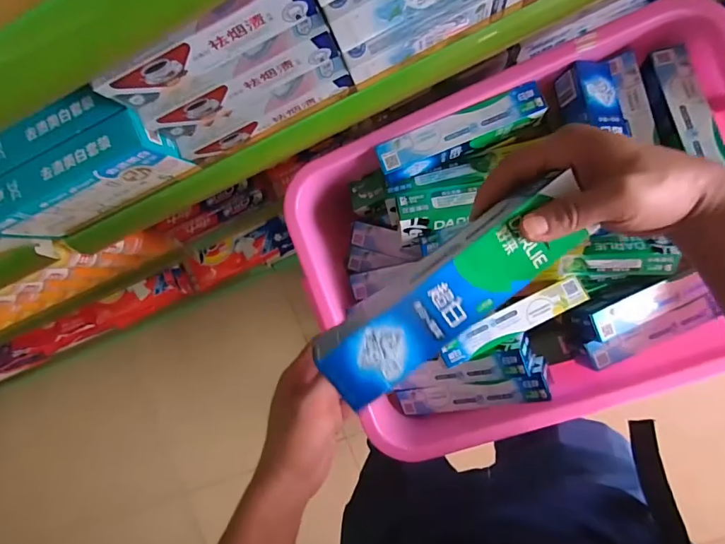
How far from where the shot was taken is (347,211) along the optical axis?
637 mm

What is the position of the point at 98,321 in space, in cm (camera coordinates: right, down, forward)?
(-73.5, 13.7, 118.2)

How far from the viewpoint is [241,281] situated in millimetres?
1288

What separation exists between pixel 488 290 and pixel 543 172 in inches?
3.42

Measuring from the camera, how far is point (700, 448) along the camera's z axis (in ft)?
1.457

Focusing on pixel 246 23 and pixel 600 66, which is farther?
pixel 600 66

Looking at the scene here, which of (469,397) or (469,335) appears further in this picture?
(469,397)

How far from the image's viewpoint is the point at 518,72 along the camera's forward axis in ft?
1.634

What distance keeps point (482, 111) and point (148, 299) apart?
1.043 meters

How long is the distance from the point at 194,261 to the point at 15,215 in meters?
0.727

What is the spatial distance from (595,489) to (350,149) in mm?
459

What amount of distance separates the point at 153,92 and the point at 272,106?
0.112 metres

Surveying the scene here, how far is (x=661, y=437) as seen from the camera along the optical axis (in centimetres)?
47.9

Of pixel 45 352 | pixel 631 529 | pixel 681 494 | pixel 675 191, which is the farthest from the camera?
pixel 45 352

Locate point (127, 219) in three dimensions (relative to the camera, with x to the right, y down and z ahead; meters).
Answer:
(-0.316, -0.071, 0.572)

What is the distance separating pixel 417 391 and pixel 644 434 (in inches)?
10.28

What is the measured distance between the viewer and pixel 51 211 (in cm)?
45.9

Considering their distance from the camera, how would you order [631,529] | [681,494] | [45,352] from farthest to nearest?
[45,352]
[681,494]
[631,529]

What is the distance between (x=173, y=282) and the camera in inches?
44.94

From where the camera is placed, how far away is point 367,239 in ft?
2.100

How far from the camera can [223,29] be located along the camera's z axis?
35.4cm

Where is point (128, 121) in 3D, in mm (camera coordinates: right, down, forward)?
(-225, -145, 408)

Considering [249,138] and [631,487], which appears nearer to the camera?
[631,487]
